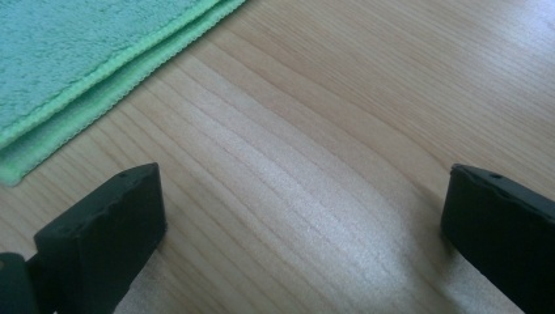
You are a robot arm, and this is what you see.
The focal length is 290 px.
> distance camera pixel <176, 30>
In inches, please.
4.8
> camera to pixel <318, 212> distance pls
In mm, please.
97
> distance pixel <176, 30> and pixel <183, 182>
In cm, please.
6.8
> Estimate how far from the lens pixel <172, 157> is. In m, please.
0.106
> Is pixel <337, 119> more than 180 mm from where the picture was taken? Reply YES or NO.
NO
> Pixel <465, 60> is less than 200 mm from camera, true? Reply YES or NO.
YES
